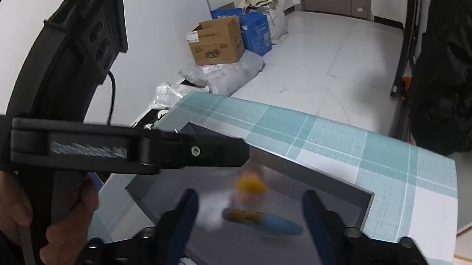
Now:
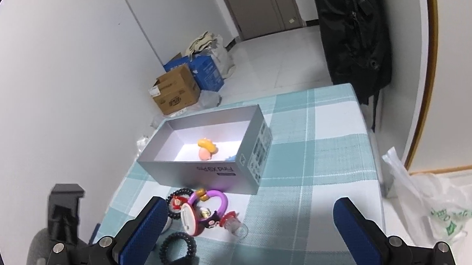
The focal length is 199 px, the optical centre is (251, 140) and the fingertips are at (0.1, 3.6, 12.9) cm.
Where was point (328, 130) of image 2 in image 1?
[423, 239]
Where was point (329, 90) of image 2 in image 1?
[433, 162]
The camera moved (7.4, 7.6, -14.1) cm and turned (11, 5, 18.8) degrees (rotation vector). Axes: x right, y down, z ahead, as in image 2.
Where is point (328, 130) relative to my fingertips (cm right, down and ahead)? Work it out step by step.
Same point in image 1: (423, 239)
Lens distortion: too large to triangulate
Depth by eye ≈ 25.9 cm
Right of the camera ≈ 10.6 cm
Down from the camera ≈ -1.4 cm
Offset = (right, down, depth) - fingertips = (10.6, -1.4, 25.9) - (0.1, 3.6, 12.9) = (10.5, -5.0, 13.0) cm
Is that point where the fingertips would close? no
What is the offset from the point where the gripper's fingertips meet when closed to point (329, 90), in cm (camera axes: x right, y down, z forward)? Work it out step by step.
Same point in image 1: (433, 162)
Lens distortion: too large to triangulate
Depth by eye ≈ 32.2 cm
Right of the camera ≈ 13.7 cm
Down from the camera ≈ -8.8 cm
Offset = (right, down, depth) - fingertips = (13.7, -8.8, 32.2) - (0.1, 3.6, 12.9) = (13.6, -12.4, 19.3) cm
Is that point where the fingertips would close? no
